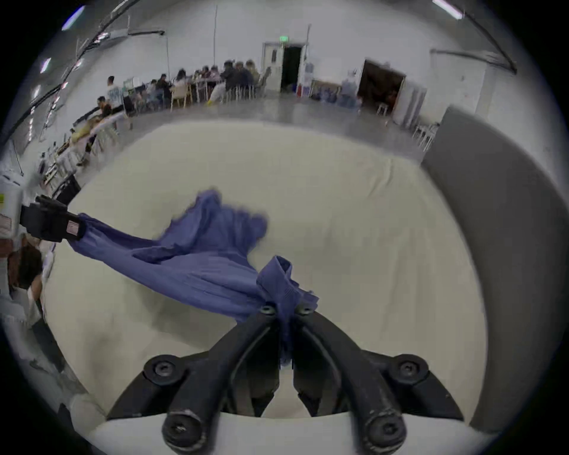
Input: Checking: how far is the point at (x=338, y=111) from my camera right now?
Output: About 370.6 centimeters
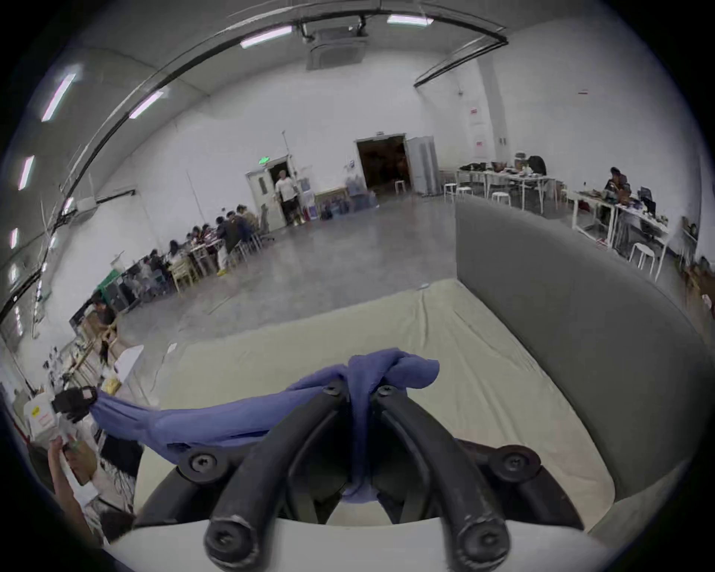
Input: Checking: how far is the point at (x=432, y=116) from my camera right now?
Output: About 515.1 centimeters
